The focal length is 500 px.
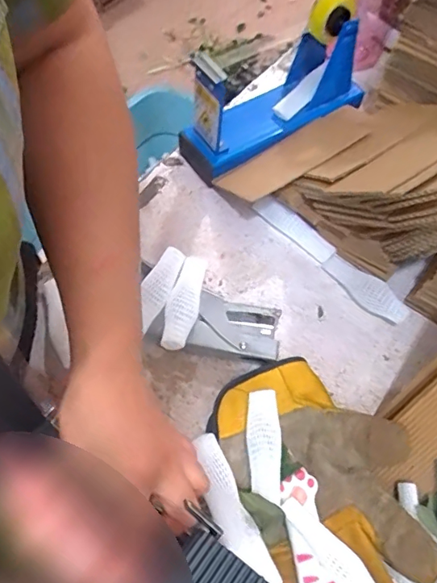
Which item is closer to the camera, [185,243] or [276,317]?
[276,317]

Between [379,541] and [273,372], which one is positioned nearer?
[379,541]

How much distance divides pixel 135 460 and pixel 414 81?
0.455 metres

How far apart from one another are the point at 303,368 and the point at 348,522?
123 millimetres

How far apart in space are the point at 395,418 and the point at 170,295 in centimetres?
20.7

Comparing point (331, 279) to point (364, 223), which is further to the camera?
point (331, 279)

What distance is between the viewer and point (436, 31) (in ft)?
1.544

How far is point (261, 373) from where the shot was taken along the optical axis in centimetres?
42.3

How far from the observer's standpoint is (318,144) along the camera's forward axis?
0.527 meters

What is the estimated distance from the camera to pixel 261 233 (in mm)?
515

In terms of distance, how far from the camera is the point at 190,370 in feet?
1.434

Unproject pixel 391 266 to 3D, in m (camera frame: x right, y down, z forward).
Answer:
(0.163, -0.023, 0.482)

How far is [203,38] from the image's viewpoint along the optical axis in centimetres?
203.2

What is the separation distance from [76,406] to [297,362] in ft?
0.637

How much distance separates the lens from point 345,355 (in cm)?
46.1

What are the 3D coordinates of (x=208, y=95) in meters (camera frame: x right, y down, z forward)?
(-0.009, -0.175, 0.459)

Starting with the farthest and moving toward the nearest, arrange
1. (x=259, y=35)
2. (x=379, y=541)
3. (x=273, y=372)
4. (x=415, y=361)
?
(x=259, y=35), (x=415, y=361), (x=273, y=372), (x=379, y=541)

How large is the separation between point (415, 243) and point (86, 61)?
0.977ft

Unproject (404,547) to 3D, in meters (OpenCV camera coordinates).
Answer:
(0.129, 0.177, 0.344)

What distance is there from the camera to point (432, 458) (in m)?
0.380

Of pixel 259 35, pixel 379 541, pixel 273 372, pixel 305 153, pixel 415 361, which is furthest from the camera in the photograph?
pixel 259 35

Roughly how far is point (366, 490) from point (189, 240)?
27.8 cm

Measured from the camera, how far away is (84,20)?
11.83 inches
